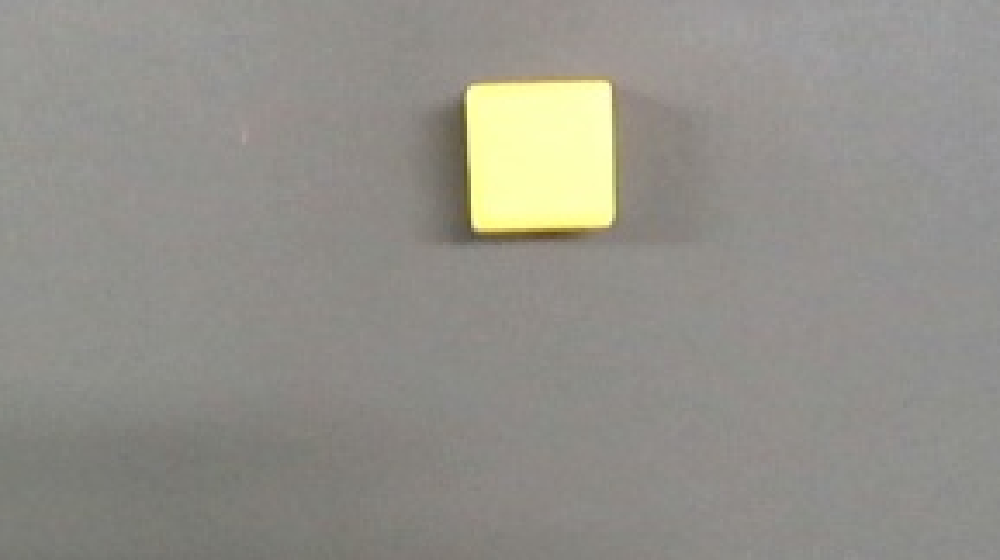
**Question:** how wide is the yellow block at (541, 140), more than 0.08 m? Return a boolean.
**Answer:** False

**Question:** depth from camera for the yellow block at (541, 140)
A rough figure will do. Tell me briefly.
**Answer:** About 0.46 m from the camera.

